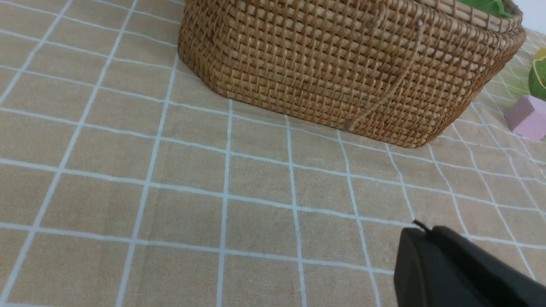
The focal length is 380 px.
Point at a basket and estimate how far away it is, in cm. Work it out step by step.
Position in the image: (341, 72)
Opposite edges: (196, 74), (496, 74)
Size in pixels = 496 - 196 = 300 px
Real size ~ 23.6 cm
Depth = focal length * real size / size in pixels = 380 * 23.6 / 300 = 29.9 cm
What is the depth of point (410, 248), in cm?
10.3
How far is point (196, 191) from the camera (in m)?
0.246
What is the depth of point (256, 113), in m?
0.321
